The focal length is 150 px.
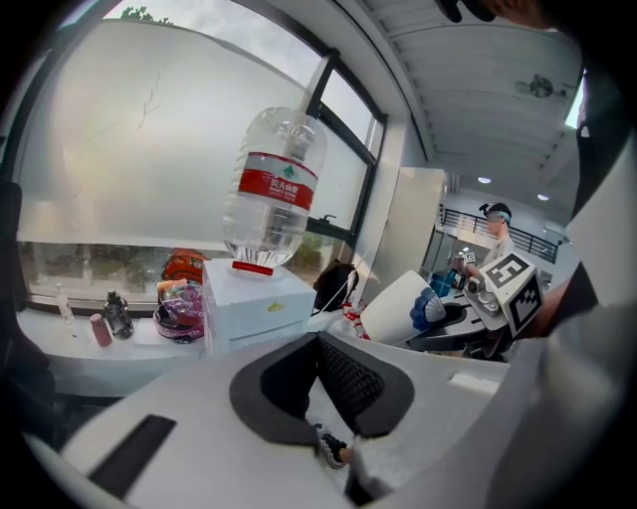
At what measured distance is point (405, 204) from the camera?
1223 millimetres

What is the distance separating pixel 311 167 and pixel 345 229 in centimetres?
113.9

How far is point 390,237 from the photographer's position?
1.313m

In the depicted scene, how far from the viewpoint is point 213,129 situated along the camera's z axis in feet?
1.807

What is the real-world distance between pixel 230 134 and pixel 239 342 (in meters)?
0.961

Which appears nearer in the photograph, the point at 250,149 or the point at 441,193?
the point at 250,149

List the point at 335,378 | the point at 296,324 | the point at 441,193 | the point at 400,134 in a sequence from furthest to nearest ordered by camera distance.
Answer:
the point at 400,134 > the point at 441,193 > the point at 296,324 > the point at 335,378

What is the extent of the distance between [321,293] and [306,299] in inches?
30.11

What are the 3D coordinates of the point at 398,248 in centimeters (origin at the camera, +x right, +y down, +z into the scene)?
(72.9, -6.6, 125.6)

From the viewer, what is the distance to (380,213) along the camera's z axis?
138.7 cm

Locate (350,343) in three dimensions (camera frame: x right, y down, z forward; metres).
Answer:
(0.021, 0.055, 0.085)

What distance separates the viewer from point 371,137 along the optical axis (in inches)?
56.21

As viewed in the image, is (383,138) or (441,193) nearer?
(441,193)

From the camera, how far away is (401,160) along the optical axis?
49.05 inches

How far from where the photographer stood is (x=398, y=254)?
125.3 centimetres

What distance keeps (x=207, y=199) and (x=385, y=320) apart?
2.987 feet

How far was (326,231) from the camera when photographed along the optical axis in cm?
127.9
